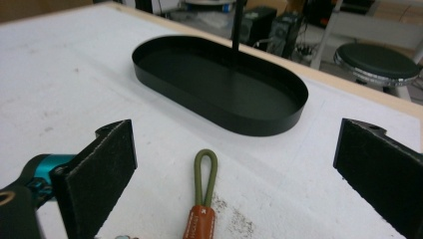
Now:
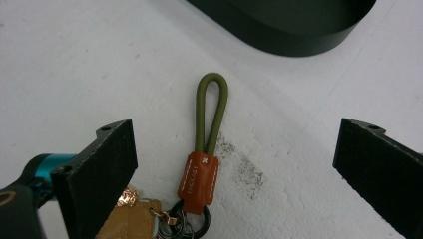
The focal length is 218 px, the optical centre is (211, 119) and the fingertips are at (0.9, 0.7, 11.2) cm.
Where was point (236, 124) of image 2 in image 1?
[226, 186]
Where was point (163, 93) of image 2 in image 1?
[168, 167]
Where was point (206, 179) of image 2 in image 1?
[205, 227]
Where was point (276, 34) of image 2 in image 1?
[246, 120]
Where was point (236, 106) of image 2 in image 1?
[225, 172]
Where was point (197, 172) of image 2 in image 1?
[198, 220]
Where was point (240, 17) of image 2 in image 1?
[221, 112]
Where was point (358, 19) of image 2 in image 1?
[302, 105]
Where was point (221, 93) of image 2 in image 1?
[213, 162]
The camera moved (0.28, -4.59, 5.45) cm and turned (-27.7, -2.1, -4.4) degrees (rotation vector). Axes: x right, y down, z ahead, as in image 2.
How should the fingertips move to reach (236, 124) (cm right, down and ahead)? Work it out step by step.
Same point in image 1: (226, 186)
Lens distortion: small
Corrected for the turn = (226, 186) rotated by (27.7, 2.1, 4.4) degrees = (233, 80)
Disparity in y = 80 - 124 = -44 px
Pixels from centre = 80 - 119 = -39 px
Depth = (focal length · move down - pixels from centre · move ahead) / disparity = (218 · (-4.59) - (-39) · 5.45) / (-44) = (-1000.62 - (-212.55)) / (-44) = -788.07 / (-44) = 17.9 cm
Right of the camera = (x - centre x) · depth / focal length = (236 - 211) · 17.9 / 218 = 2.1 cm
Down from the camera = (y - centre y) · depth / focal length = (124 - 119) · 17.9 / 218 = 0.4 cm
Offset = (right, down, depth) - fingertips = (2.1, 0.4, 17.9) - (0.9, 0.7, 11.2) = (1.2, -0.3, 6.7) cm
Between the fingers? no
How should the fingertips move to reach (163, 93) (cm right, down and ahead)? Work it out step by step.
Same point in image 1: (168, 167)
Lens distortion: small
Corrected for the turn = (168, 167) rotated by (27.7, 2.1, 4.4) degrees = (176, 56)
Disparity in y = 56 - 93 = -37 px
Pixels from centre = 56 - 119 = -63 px
Depth = (focal length · move down - pixels from centre · move ahead) / disparity = (218 · (-4.59) - (-63) · 5.45) / (-37) = (-1000.62 - (-343.35)) / (-37) = -657.27 / (-37) = 17.8 cm
Right of the camera = (x - centre x) · depth / focal length = (163 - 211) · 17.8 / 218 = -3.9 cm
Down from the camera = (y - centre y) · depth / focal length = (93 - 119) · 17.8 / 218 = -2.1 cm
Offset = (right, down, depth) - fingertips = (-3.9, -2.1, 17.8) - (0.9, 0.7, 11.2) = (-4.8, -2.8, 6.6) cm
Between the fingers? no
